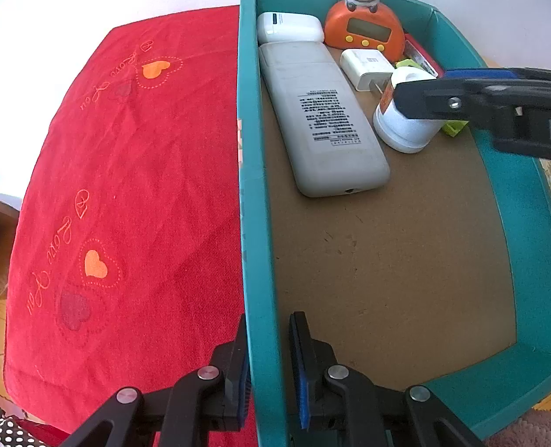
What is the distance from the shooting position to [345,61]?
0.559ft

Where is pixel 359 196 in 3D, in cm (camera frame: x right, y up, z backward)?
(4.8, 1.6, -15.0)

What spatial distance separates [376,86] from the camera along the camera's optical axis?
6.83 inches

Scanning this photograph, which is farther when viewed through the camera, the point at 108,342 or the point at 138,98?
the point at 138,98

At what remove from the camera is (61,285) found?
0.424ft

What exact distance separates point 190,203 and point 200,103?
7.6 centimetres

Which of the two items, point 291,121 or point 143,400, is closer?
point 143,400

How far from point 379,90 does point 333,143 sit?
2.70 inches

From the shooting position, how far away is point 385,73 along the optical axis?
0.532 ft

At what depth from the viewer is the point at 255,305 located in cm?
8.1

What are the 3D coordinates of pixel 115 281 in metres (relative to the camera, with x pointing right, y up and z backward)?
(-0.092, -0.031, -0.132)

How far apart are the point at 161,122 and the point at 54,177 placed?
9.6 cm

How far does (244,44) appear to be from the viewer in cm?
11.9

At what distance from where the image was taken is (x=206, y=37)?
0.650 ft

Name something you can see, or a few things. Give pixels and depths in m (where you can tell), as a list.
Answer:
- red heart-patterned cloth (125, 184): 0.150 m
- teal cardboard box (527, 239)

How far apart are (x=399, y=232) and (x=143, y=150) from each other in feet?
0.551

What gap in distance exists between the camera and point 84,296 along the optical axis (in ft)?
0.420

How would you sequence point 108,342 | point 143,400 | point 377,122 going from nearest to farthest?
1. point 143,400
2. point 108,342
3. point 377,122
